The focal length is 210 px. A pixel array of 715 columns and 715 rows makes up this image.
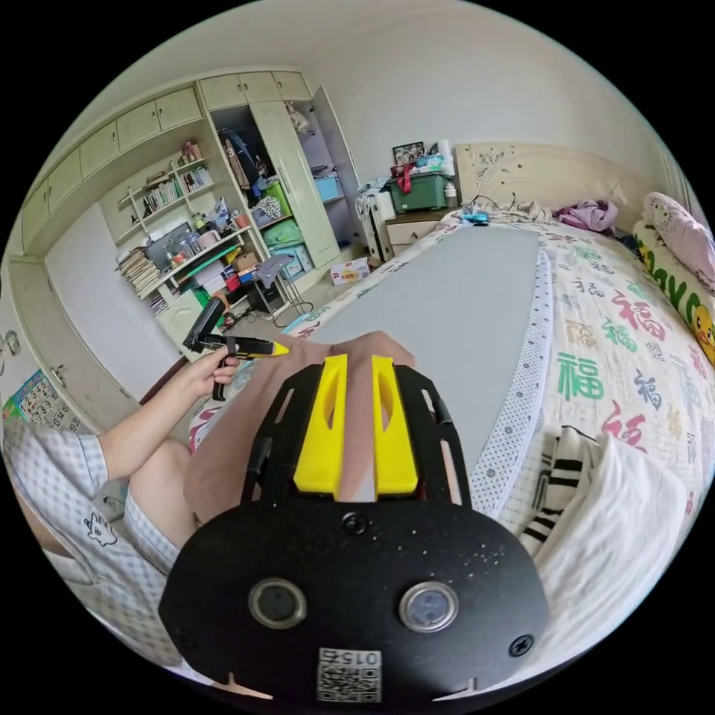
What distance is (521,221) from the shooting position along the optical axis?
1295mm

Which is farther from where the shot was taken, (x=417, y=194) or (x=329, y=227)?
(x=329, y=227)

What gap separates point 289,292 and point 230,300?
992mm

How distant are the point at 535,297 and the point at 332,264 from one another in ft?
11.066

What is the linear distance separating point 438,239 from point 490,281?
33.41 inches

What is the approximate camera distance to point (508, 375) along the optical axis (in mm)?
390

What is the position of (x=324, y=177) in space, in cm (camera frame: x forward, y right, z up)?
(269.9, -57.2, 311.9)

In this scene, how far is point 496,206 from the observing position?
1491 millimetres

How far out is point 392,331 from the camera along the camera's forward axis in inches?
24.50

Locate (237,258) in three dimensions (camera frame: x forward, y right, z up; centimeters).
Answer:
(255.9, -176.4, 151.8)

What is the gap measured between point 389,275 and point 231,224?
107.07 inches

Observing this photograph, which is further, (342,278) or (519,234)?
(342,278)

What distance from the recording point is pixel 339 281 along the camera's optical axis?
9.687ft

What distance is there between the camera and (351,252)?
3.574m

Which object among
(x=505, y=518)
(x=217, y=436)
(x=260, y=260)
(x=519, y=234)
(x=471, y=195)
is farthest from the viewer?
(x=260, y=260)

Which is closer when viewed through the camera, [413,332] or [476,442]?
[476,442]

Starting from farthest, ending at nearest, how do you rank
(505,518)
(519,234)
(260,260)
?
(260,260) > (519,234) > (505,518)

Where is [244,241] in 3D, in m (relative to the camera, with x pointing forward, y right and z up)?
(2.492, -1.653, 1.756)

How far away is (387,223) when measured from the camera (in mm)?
2254

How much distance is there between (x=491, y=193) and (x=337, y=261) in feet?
8.622

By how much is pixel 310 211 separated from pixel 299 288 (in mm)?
1272

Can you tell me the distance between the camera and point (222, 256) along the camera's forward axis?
252.8cm

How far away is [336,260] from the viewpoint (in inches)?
134.85
